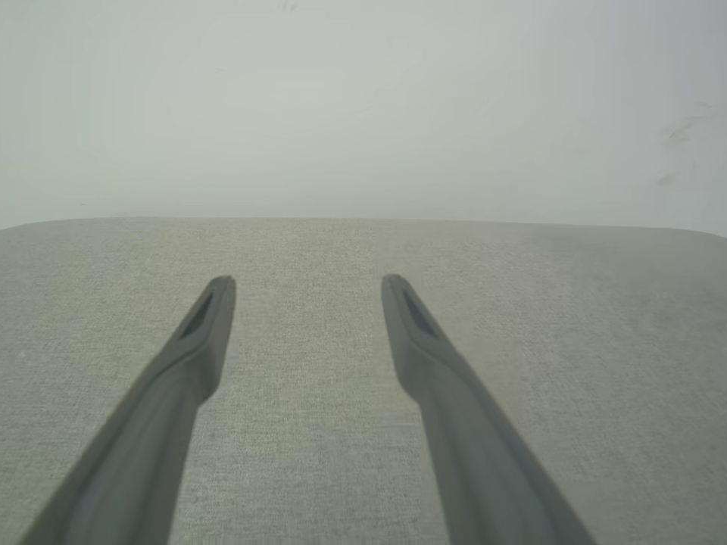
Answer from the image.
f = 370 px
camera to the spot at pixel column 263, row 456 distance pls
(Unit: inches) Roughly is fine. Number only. 8
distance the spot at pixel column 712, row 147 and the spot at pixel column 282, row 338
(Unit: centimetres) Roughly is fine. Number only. 92
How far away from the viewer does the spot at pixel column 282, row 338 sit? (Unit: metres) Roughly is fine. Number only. 0.28
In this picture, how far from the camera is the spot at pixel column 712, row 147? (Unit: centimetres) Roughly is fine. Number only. 75
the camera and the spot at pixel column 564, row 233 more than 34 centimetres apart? Yep
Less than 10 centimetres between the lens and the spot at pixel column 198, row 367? Yep
